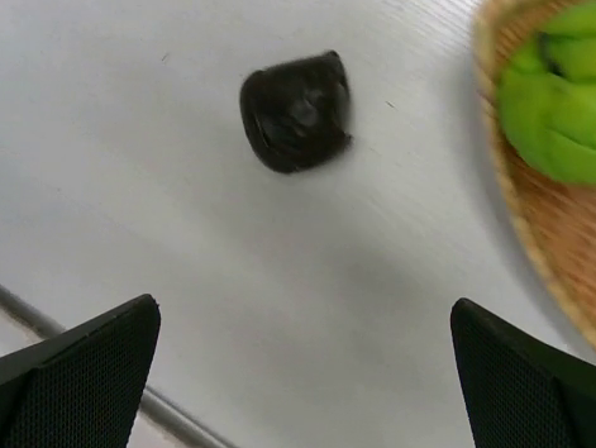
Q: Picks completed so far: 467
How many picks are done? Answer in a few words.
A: 467 picks
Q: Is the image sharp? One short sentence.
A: No, the image is somewhat blurry.
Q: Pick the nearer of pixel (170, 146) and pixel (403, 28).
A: Pixel (403, 28).
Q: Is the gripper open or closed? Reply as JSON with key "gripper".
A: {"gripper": "open"}
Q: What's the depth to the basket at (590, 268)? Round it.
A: 24 cm.
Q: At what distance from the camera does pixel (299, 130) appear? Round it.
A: 23 cm.
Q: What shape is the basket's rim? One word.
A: Curved
